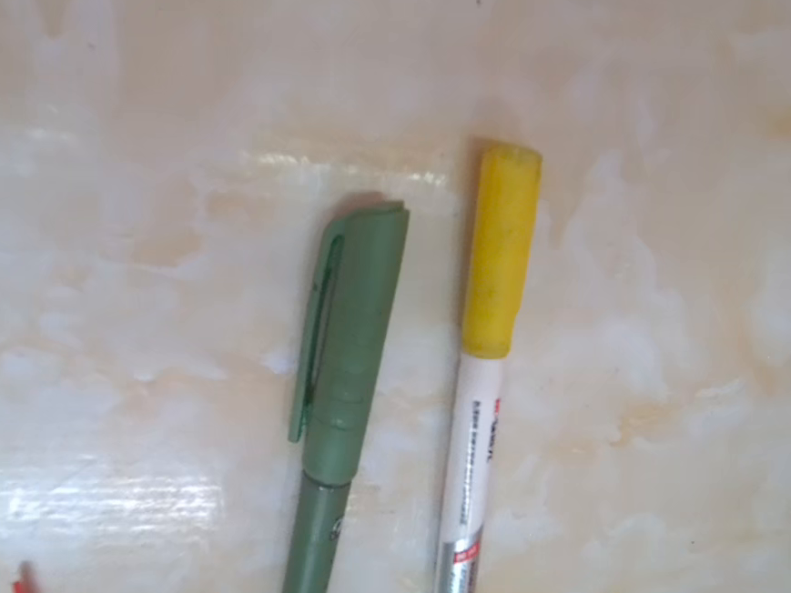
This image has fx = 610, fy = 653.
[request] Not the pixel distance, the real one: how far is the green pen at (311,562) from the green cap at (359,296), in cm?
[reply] 6.2 centimeters
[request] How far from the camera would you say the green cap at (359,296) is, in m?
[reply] 0.125 meters
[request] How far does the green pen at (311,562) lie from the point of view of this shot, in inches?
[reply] 5.7 inches
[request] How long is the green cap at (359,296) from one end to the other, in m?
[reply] 0.057 meters
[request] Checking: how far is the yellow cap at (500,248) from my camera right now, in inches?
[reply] 5.0 inches
